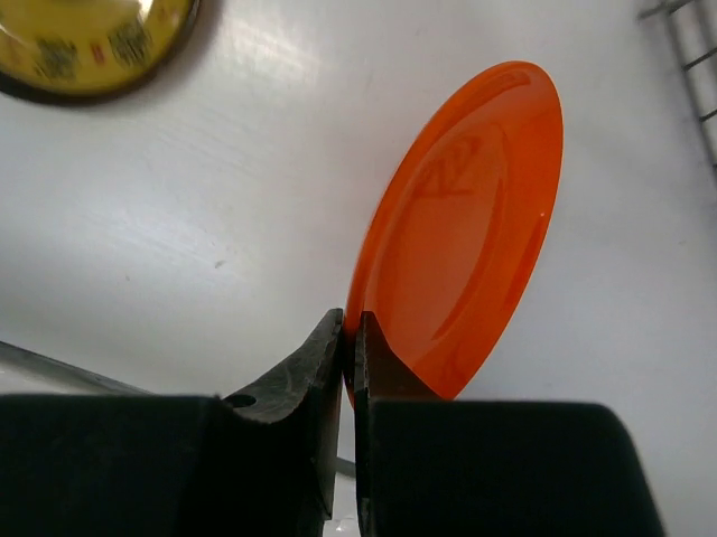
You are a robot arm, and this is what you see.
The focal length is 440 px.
Tell me how far into the scene the point at x=22, y=204 sits, measured from the camera. (in cm)
=> 25.4 cm.
What is the distance between the point at x=427, y=37 and the point at x=641, y=153, measured point to point (cm)?
=> 14.8 cm.
Depth estimate for the point at x=427, y=37, please. (in cm)
=> 23.7 cm.
